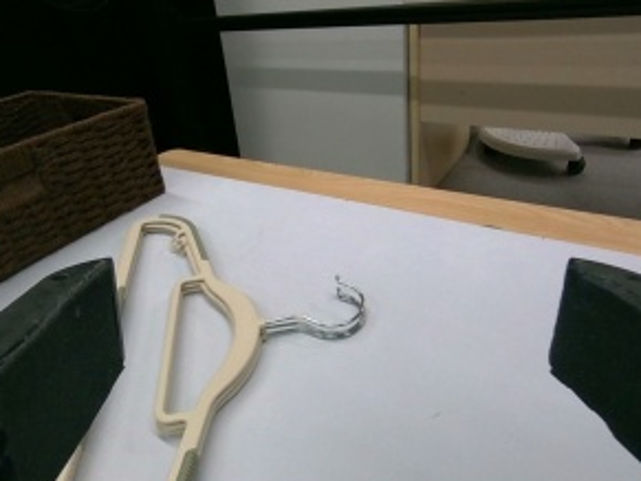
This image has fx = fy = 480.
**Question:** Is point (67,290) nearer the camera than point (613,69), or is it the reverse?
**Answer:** Point (67,290)

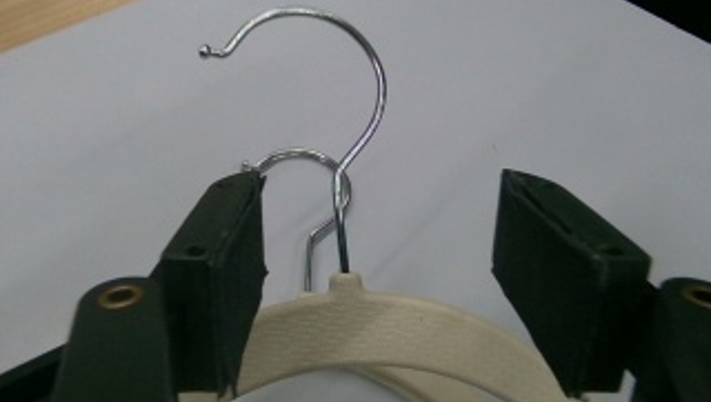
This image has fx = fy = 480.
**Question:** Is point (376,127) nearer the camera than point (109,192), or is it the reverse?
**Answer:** Point (109,192)

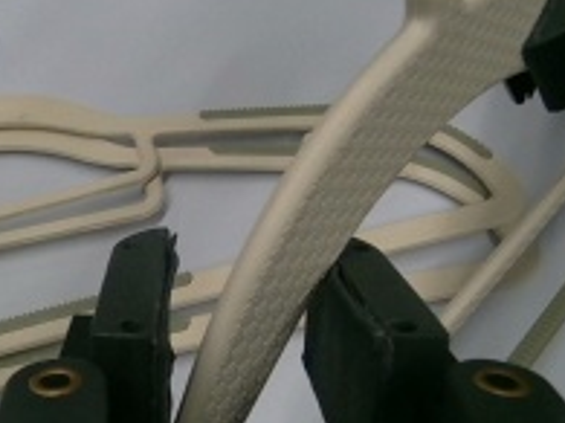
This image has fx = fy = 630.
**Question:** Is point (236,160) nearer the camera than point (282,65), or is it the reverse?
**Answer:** Point (236,160)

